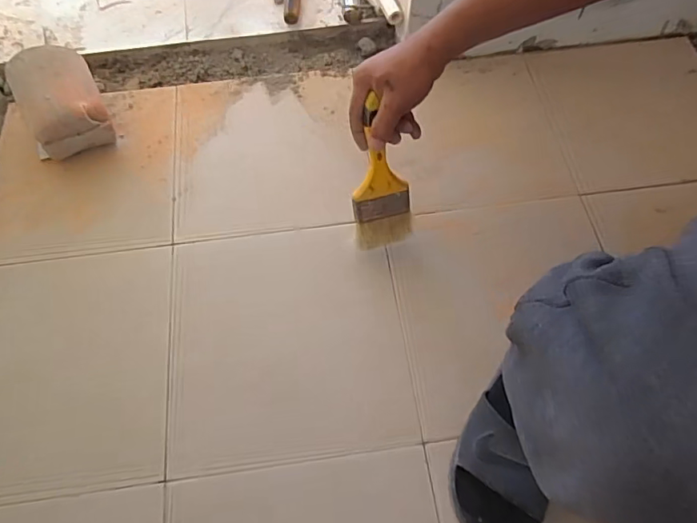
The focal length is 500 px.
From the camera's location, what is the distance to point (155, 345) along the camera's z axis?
2.136 feet

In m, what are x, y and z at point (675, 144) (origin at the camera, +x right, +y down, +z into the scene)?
(0.503, -0.182, 0.757)

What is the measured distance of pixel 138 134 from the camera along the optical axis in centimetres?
76.6

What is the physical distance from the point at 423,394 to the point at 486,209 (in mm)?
279

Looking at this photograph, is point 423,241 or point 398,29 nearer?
point 423,241

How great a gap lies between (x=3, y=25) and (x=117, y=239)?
1.556 ft

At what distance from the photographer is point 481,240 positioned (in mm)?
711

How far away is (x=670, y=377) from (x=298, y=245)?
56.2 cm

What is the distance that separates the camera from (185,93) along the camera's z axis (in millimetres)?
803

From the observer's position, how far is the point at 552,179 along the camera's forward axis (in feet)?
2.416

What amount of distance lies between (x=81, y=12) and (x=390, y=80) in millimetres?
653

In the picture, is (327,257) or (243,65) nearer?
(327,257)

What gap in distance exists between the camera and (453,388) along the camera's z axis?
0.630 meters

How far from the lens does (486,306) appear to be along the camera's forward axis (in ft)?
2.231

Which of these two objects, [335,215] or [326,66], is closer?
[335,215]

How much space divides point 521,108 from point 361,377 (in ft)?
1.641

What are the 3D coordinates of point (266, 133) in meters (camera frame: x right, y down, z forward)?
(-0.131, -0.205, 0.774)

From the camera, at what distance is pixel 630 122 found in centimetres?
77.7

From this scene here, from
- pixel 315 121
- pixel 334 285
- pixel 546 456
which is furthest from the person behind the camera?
pixel 315 121

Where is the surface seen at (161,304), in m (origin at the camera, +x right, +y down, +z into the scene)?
(-0.250, 0.055, 0.670)

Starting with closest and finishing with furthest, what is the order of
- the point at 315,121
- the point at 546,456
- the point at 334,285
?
the point at 546,456
the point at 334,285
the point at 315,121

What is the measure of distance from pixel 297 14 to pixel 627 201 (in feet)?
1.938

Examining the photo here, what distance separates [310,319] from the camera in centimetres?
68.0
